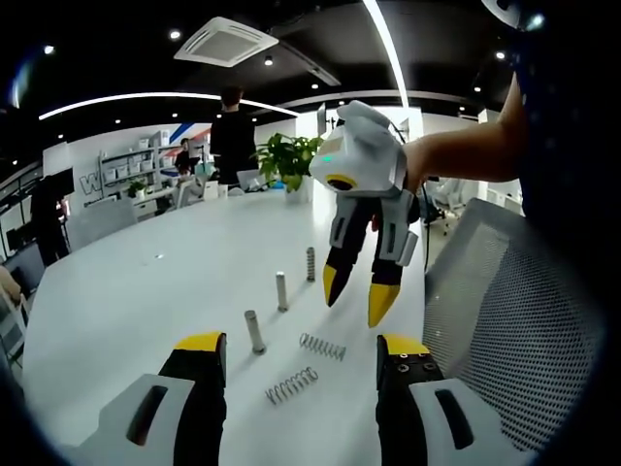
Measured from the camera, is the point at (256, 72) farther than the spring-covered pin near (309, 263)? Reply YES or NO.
YES.
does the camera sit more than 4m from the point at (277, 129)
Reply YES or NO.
YES.
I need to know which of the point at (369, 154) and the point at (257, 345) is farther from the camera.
The point at (257, 345).
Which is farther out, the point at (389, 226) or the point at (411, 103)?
The point at (411, 103).
